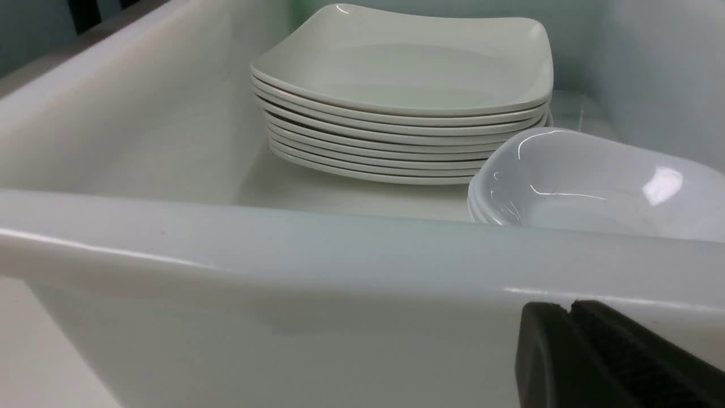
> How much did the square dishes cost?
The photo can't show what the square dishes cost.
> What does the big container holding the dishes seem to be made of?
White plastic, it seems
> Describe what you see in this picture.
A white tub holds a tall stack of squarish white dishes and a shorter stack of shiny white bowl-like dishes, with part of a dark object at the lower right edge.
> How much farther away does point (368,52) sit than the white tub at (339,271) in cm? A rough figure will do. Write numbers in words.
thirty-seven centimetres
